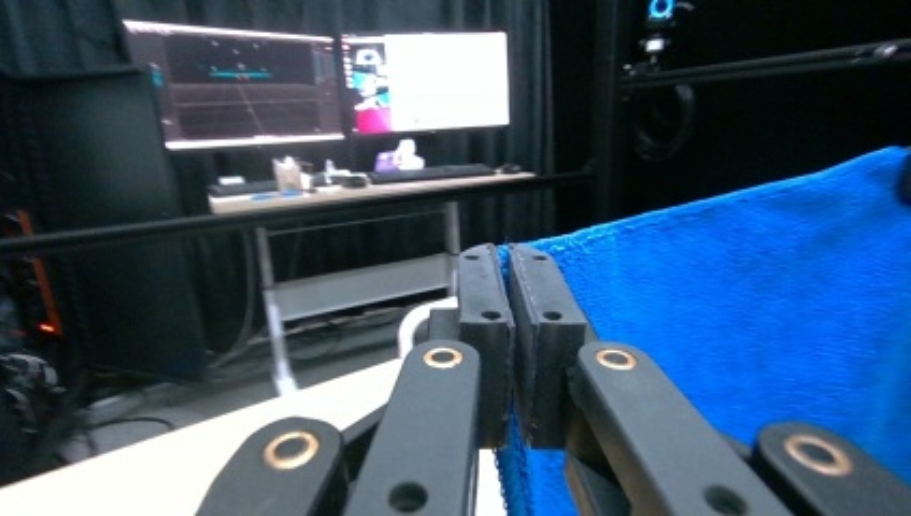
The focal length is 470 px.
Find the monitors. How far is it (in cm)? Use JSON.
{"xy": [323, 87], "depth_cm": 161.7}
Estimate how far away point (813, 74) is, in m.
1.153
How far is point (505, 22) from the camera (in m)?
2.290
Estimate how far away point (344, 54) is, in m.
1.623
